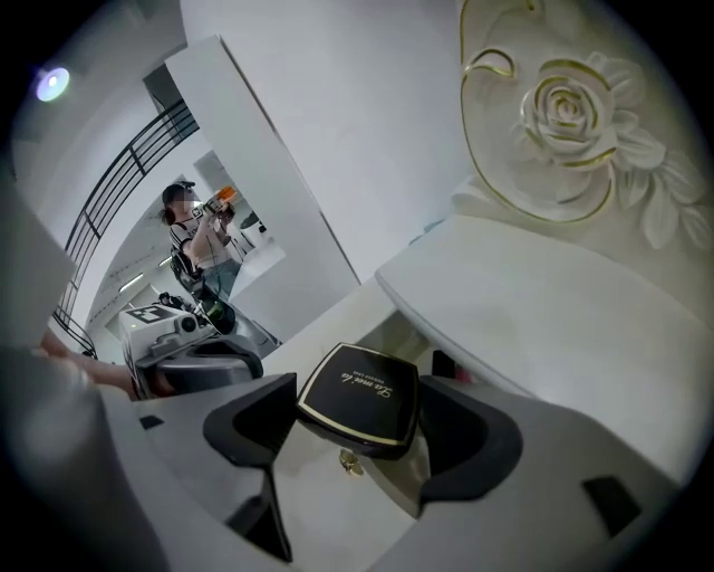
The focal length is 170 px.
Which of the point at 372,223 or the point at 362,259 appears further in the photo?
the point at 362,259

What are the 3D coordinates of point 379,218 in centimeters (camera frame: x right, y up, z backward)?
(5.4, 17.1, -37.8)

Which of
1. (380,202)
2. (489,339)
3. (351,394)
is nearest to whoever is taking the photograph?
(489,339)

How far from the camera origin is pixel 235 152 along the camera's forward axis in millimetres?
454

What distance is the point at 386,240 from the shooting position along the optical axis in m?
0.419

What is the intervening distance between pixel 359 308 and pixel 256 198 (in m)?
0.647

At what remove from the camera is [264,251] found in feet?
3.367

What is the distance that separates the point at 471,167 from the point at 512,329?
0.584 feet

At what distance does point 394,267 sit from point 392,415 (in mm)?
116

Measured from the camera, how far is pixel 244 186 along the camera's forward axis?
53.0 cm

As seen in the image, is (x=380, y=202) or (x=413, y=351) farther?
(x=380, y=202)

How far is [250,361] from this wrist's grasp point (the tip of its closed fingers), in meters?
0.077

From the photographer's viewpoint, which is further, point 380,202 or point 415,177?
point 380,202

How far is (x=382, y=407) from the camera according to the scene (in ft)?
0.307

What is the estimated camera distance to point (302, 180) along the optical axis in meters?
0.619

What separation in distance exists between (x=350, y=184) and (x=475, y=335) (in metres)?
0.424

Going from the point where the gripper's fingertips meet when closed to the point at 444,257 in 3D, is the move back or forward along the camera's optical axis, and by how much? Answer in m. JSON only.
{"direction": "forward", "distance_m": 0.026}

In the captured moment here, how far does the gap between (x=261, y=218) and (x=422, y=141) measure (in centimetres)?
66.7

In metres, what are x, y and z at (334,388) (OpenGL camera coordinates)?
(-0.015, -0.064, -0.102)

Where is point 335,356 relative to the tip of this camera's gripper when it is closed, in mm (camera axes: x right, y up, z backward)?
(-9, 5, -12)

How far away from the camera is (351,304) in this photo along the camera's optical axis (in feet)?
0.944

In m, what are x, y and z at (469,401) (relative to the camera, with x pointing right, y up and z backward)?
(0.052, -0.051, -0.062)

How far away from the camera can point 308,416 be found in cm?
8.5

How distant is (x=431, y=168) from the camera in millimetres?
186

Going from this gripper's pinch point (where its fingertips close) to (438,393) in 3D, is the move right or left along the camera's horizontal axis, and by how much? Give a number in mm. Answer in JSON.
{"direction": "right", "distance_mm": 52}

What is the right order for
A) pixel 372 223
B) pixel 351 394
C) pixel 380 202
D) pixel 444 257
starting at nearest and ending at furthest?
pixel 351 394, pixel 444 257, pixel 380 202, pixel 372 223

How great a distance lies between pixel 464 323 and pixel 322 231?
2.519 feet
